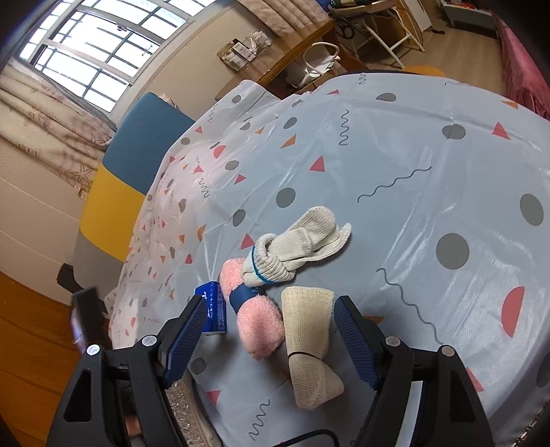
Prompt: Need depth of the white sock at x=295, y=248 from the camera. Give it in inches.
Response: 7.8

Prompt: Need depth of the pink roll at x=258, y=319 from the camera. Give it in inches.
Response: 7.8

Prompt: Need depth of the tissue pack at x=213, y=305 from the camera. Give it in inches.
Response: 10.8

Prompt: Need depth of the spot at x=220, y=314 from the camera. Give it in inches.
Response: 10.8

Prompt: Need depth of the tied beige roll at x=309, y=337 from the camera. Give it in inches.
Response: 6.1

